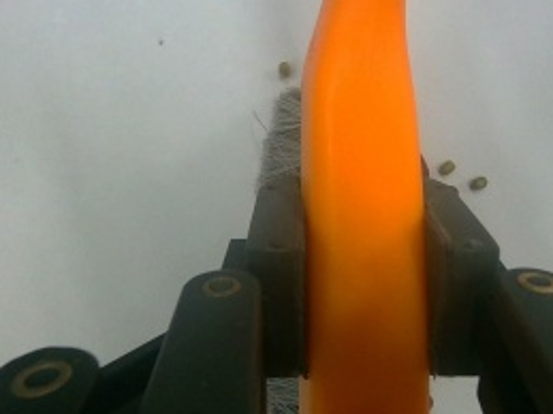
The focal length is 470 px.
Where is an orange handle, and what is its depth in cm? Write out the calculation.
Pixel: (364, 406)
Endpoints: (306, 219), (421, 219)
Apparent span = 421 - 306 = 115 px
True span ~ 2.1 cm
Depth = focal length * true span / apparent span = 470 * 2.1 / 115 = 8.6 cm
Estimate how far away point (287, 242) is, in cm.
8.0
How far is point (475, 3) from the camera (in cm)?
15.6
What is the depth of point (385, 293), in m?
0.084
